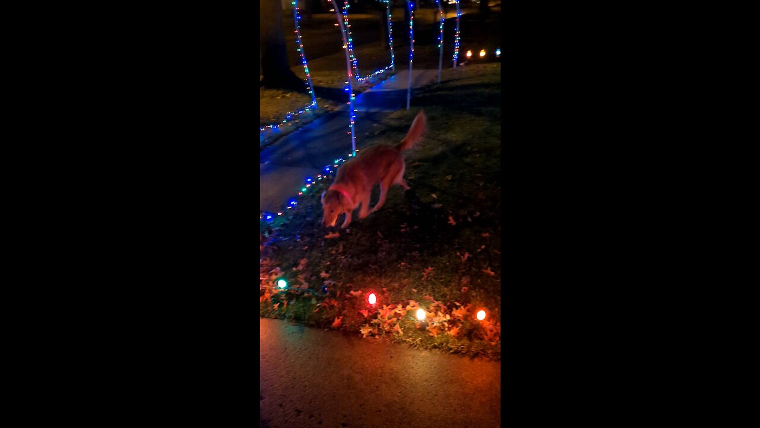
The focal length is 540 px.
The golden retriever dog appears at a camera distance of 441 cm.
